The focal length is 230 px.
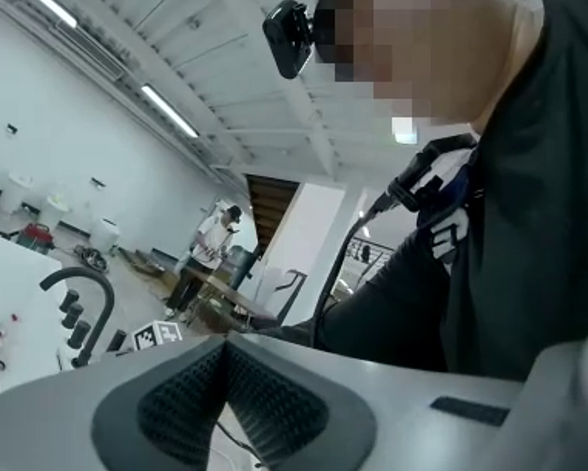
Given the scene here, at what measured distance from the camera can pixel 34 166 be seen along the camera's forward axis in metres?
2.27

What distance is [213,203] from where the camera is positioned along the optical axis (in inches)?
231.26

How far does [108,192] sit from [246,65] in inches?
141.61

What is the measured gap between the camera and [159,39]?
205.1cm

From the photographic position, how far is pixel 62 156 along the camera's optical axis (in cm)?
264.3

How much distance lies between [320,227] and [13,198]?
5.05 m

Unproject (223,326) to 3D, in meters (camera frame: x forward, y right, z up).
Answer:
(3.282, -1.010, -1.392)

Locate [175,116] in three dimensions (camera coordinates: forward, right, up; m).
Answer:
(3.126, -1.818, 1.942)

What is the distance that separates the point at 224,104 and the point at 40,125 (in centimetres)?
326.4

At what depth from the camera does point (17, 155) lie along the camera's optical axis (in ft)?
6.45

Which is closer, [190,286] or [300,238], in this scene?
[190,286]

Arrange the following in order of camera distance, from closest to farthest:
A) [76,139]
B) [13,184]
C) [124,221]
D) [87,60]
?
[13,184] → [87,60] → [76,139] → [124,221]

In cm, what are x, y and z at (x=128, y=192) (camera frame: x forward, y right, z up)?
(395.1, -336.2, 89.8)

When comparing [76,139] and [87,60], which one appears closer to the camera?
[87,60]

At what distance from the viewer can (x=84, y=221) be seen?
331.6cm

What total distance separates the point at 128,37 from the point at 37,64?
79.30 inches

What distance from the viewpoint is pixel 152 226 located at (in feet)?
15.26

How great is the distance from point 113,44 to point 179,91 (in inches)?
55.02

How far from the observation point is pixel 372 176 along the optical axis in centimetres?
330.9

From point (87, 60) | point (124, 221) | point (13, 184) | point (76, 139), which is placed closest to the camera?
point (13, 184)

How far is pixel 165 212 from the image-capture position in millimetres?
4843

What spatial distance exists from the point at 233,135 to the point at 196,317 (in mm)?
3211

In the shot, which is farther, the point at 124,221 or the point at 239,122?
the point at 124,221
